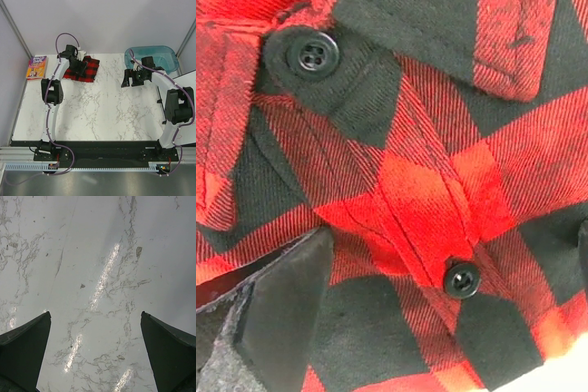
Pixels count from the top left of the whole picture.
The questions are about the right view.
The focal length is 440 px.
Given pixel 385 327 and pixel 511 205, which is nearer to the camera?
pixel 511 205

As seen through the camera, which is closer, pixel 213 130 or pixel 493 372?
pixel 213 130

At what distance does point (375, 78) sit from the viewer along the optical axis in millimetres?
129

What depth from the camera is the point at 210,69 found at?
0.13 metres

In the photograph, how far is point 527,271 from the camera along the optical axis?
0.15m

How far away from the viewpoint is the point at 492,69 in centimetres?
12.3

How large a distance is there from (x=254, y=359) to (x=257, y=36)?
0.279 feet

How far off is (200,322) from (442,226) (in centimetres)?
8.2

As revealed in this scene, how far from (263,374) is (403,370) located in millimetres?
79

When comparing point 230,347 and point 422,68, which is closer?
point 230,347

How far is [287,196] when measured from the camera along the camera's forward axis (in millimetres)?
146

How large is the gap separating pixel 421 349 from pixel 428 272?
36 mm

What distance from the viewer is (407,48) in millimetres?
124

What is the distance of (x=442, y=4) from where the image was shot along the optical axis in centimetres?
11.9

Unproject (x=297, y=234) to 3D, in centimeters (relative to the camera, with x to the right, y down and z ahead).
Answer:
(-3.0, 1.2, 15.0)

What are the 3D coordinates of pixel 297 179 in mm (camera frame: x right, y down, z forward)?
(-29, -5, 143)

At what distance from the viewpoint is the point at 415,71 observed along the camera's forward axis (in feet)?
0.42
